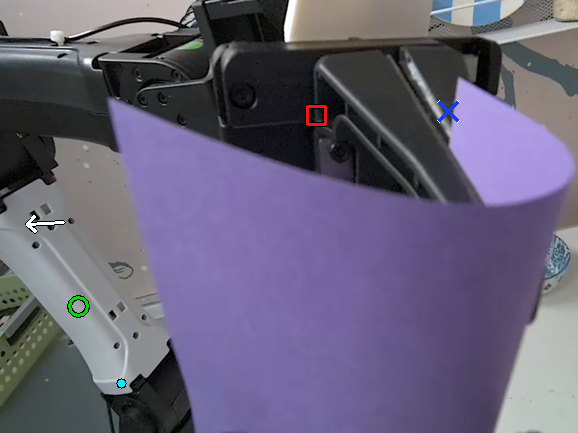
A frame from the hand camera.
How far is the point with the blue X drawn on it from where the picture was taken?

around 4.4 inches

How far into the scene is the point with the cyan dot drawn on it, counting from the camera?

around 18.5 inches

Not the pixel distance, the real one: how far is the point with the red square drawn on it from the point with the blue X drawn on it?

around 1.6 inches

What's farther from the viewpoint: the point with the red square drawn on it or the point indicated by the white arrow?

the point indicated by the white arrow

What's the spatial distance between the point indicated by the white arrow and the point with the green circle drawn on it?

around 3.2 inches

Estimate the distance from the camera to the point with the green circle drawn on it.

around 17.8 inches

